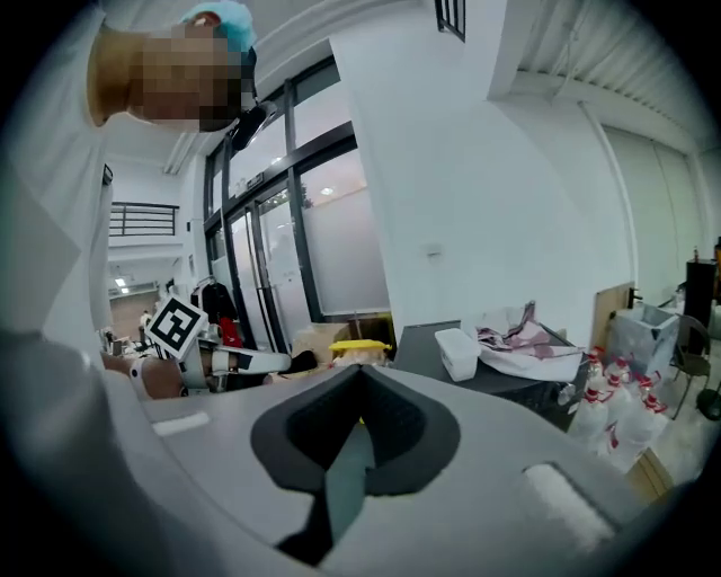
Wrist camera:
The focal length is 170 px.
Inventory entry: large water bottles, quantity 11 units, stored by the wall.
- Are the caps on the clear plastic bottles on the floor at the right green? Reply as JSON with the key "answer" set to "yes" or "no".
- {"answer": "no"}
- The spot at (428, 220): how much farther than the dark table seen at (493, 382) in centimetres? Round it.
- roughly 76 cm
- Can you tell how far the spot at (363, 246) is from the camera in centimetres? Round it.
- roughly 159 cm
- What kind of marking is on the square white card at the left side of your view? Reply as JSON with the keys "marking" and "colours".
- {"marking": "square fiducial-style marker pattern", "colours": ["black", "white"]}
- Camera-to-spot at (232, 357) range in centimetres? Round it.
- roughly 17 cm
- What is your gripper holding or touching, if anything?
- My gripper's dark jaws appear to be around a flat, grey-green, blade-like object.
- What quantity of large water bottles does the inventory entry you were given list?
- The inventory entry lists 11 units of large water bottles.
